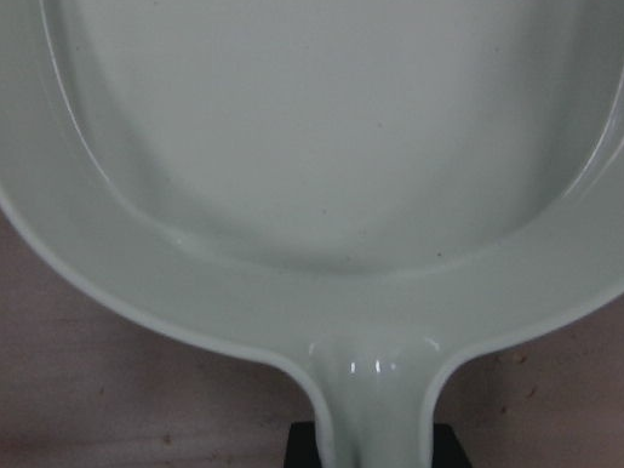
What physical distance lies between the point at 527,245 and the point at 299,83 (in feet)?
0.307

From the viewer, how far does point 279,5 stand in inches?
7.55

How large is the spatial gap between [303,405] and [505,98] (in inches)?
5.39

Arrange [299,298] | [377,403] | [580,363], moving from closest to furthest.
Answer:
[377,403], [299,298], [580,363]

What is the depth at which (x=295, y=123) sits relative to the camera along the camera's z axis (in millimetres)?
195

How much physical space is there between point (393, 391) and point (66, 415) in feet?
0.483

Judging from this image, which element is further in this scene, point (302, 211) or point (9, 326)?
point (9, 326)

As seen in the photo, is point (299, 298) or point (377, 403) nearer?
point (377, 403)

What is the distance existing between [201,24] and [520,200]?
123 mm

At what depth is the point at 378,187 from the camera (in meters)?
0.198

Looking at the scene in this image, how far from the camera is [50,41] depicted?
18.6 centimetres

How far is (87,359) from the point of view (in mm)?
220

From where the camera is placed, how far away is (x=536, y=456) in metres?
0.221

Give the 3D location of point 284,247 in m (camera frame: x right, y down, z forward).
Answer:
(-0.010, 0.005, 0.197)

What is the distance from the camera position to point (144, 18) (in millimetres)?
188

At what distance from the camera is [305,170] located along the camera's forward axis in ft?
0.645

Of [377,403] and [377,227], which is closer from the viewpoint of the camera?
[377,403]

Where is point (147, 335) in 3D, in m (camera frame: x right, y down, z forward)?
(-0.064, 0.039, 0.219)

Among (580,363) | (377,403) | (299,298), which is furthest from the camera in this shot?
(580,363)

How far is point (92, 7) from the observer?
0.187 meters

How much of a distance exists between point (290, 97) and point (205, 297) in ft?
0.243

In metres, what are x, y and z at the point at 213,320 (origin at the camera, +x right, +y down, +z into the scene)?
(-0.027, 0.024, 0.156)

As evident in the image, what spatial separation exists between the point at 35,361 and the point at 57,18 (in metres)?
0.126
